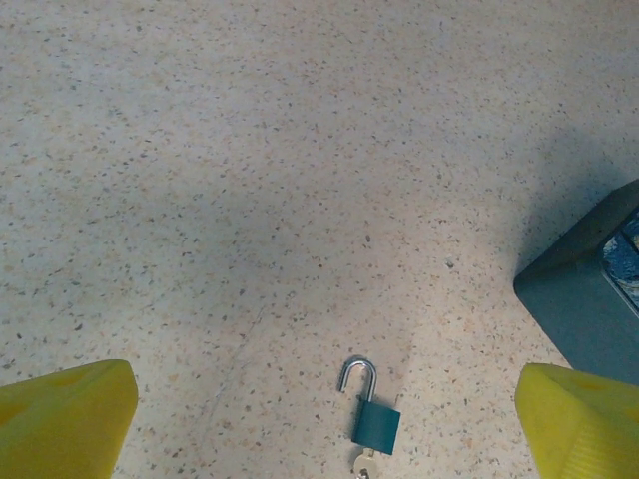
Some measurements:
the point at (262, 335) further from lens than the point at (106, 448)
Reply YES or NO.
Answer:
YES
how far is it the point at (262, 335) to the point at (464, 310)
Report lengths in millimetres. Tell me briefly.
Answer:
About 143 mm, straight-line.
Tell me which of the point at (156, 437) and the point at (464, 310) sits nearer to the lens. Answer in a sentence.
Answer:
It's the point at (156, 437).
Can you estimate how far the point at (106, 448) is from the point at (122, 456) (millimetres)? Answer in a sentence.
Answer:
The distance is about 146 mm.
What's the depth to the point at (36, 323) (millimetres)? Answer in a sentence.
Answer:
I'd say 211 mm.
